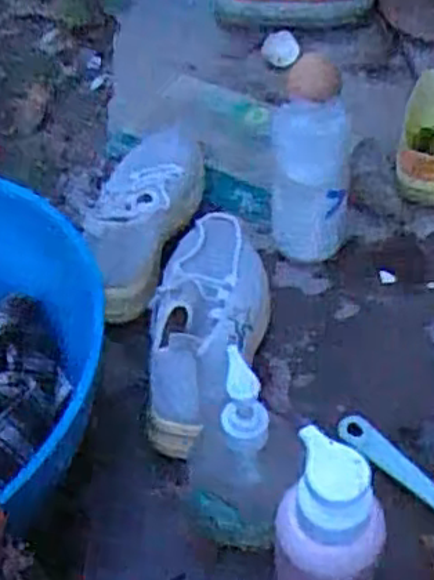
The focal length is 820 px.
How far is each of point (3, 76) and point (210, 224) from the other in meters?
0.519

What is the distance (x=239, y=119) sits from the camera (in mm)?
923

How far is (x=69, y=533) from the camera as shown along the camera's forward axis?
64.3cm

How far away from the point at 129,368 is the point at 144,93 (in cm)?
45.2

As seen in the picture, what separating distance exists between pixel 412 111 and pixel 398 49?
0.143 metres

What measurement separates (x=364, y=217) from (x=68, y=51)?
21.50 inches

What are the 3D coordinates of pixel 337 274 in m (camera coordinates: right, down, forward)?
(0.112, -0.014, 0.763)

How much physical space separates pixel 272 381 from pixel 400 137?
0.329 m

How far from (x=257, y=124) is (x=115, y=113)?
0.691 ft

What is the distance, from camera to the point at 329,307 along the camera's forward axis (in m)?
0.750

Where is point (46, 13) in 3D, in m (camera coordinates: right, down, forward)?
(-0.249, -0.403, 1.215)

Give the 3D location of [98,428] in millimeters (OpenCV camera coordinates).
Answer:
(-100, 117, 681)

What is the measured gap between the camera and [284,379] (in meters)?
0.700

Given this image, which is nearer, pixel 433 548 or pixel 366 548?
pixel 366 548

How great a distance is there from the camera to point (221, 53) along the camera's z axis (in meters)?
1.079

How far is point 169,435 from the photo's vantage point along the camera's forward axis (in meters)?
0.614

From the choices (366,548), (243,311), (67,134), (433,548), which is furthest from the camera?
(67,134)

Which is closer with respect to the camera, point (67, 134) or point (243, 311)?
point (243, 311)

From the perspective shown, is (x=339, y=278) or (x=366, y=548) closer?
(x=366, y=548)

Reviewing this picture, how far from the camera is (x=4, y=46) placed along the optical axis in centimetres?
119.2

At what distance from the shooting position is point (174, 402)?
0.604 m

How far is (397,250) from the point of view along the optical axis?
2.535 feet

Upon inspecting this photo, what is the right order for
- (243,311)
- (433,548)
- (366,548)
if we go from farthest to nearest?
(243,311) → (433,548) → (366,548)
